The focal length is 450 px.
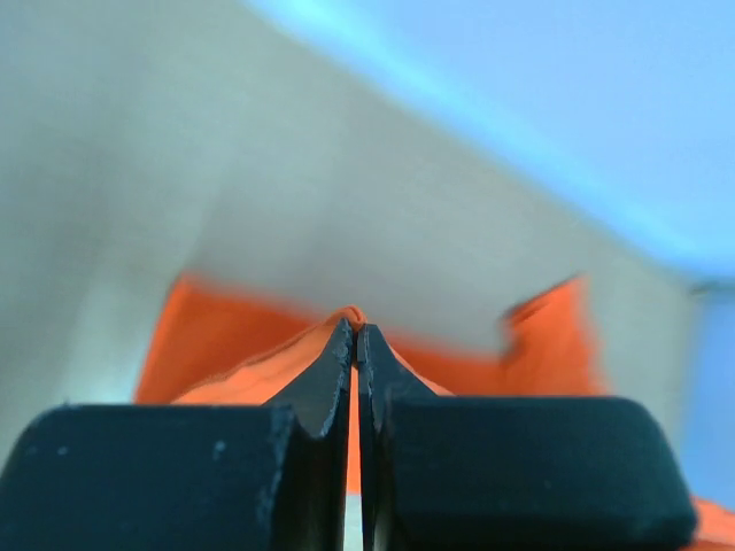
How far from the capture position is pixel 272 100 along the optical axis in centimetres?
41.8

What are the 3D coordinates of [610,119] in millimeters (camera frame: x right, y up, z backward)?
(252, 165, -465)

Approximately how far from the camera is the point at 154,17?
37.3 centimetres

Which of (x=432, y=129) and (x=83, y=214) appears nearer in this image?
(x=83, y=214)

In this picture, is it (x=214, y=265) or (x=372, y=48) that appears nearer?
(x=214, y=265)

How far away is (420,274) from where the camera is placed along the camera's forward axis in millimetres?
490

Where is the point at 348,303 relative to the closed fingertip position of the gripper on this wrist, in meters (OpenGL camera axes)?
(-0.016, -0.007, -0.297)

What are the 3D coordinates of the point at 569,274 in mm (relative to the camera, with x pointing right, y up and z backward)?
(271, 4, -607)

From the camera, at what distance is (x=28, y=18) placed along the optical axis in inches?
13.06

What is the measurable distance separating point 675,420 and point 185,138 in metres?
0.813

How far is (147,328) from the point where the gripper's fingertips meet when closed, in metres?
0.274

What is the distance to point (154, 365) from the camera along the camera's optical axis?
361mm

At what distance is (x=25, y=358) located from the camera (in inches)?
12.64

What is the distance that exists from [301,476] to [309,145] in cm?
41.9

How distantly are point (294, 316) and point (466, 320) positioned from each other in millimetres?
206

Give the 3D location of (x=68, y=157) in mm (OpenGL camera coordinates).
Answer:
(-228, 91, -338)

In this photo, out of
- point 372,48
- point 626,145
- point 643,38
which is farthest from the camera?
point 626,145

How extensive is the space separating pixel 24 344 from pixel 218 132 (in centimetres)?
22.3

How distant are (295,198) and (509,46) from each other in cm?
24.1

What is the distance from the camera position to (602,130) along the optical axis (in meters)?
0.484

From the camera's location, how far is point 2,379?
31.4 cm

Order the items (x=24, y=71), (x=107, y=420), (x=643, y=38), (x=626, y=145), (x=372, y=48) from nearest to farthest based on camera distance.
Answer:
(x=107, y=420), (x=24, y=71), (x=643, y=38), (x=372, y=48), (x=626, y=145)

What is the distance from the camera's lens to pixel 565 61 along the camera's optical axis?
408mm

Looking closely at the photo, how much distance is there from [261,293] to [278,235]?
2.17 inches

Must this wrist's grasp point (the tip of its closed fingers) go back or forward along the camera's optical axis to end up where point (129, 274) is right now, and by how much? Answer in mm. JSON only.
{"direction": "forward", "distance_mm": 206}

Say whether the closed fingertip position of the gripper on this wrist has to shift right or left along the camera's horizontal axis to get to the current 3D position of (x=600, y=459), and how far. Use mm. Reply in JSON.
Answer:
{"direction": "right", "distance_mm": 20}
